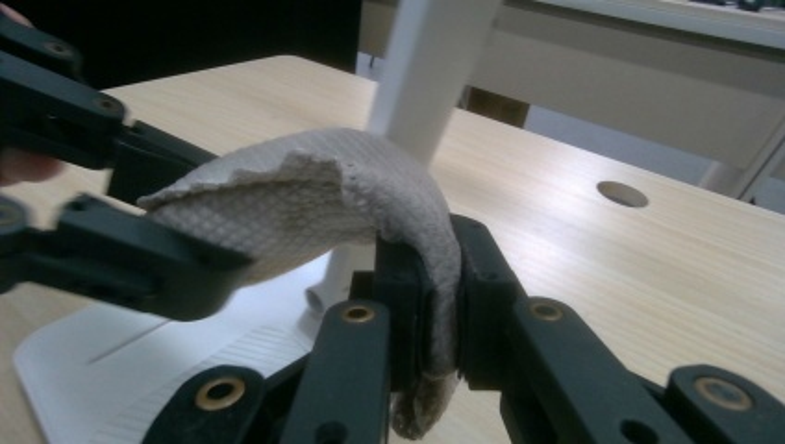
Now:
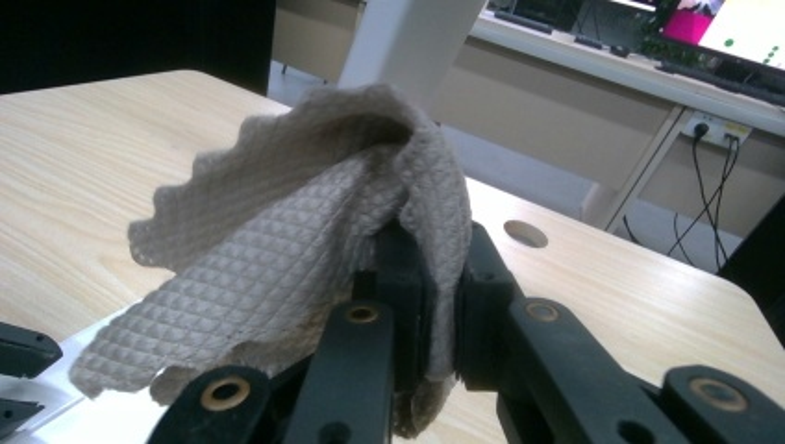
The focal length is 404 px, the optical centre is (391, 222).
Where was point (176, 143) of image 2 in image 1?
[276, 114]
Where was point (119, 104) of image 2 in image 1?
[229, 85]
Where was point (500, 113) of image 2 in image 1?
[597, 88]
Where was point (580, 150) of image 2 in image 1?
[695, 124]
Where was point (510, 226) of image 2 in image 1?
[604, 187]
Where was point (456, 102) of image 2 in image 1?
[547, 80]
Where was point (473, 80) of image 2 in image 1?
[566, 55]
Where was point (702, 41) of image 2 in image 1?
out of view
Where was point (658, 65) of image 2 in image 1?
out of view
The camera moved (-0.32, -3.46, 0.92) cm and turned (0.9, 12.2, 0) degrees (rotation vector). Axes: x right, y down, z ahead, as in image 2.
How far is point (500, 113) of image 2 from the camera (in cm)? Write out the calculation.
Same point in image 1: (597, 88)
Lens distortion: small
Without the rotation = (597, 88) rotated by (-0.9, -12.2, 0) degrees = (497, 105)
Parallax in y = 105 - 113 = -8 px, too small to triangulate
Estimated depth ≈ 158.2 cm
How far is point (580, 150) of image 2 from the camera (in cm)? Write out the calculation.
Same point in image 1: (695, 124)
Lens distortion: small
Without the rotation = (695, 124) rotated by (-0.9, -12.2, 0) degrees = (577, 142)
Parallax in y = 142 - 150 = -8 px, too small to triangulate
Estimated depth ≈ 153.5 cm
